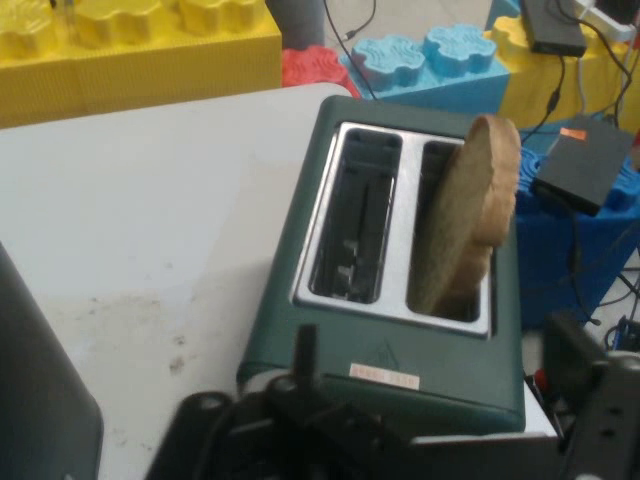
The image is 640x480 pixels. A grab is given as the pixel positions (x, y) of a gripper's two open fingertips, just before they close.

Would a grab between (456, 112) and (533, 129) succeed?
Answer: No

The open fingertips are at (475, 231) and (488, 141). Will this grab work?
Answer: No

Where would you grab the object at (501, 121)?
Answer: [[445, 186], [525, 199]]

